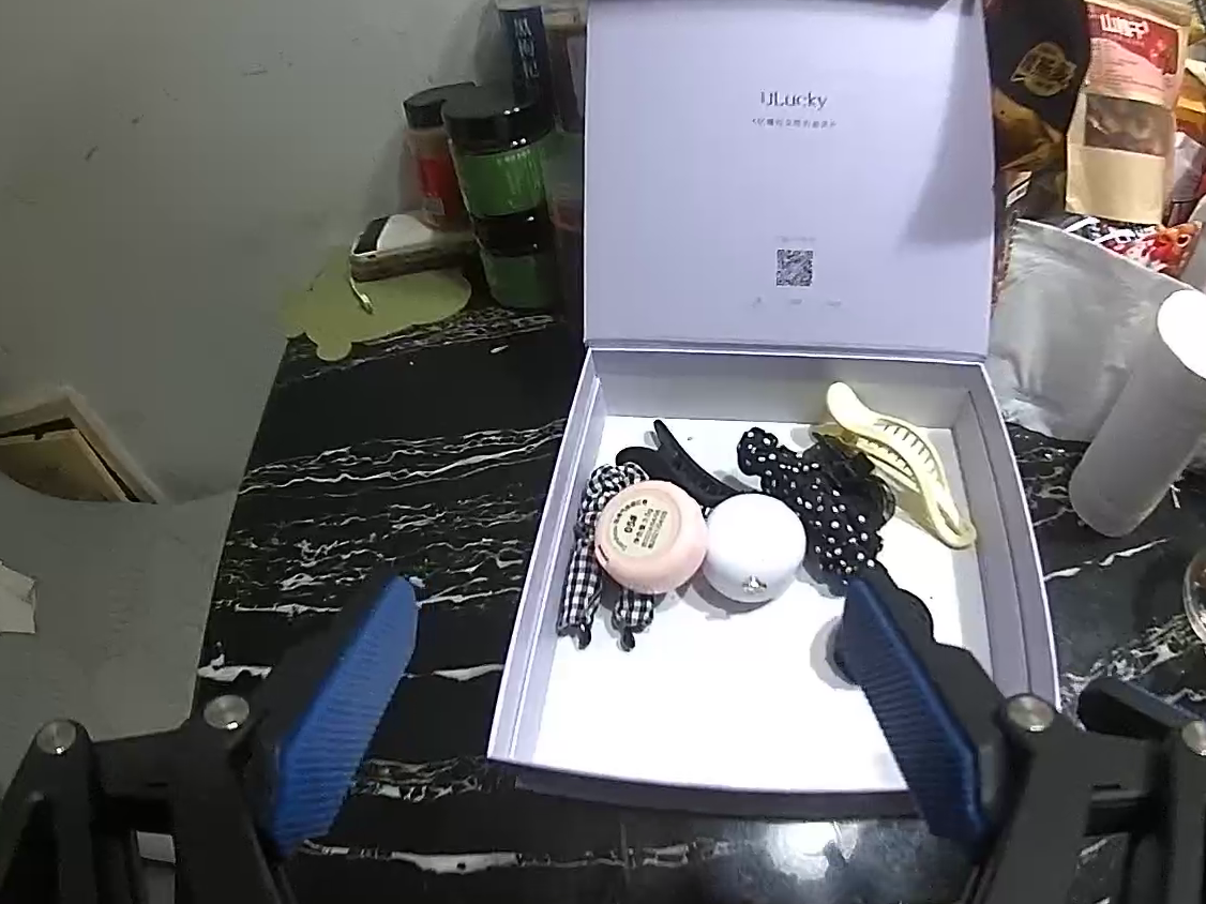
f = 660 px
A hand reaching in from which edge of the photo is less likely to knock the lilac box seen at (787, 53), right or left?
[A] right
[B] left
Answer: B
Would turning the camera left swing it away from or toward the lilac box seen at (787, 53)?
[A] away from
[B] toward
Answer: A
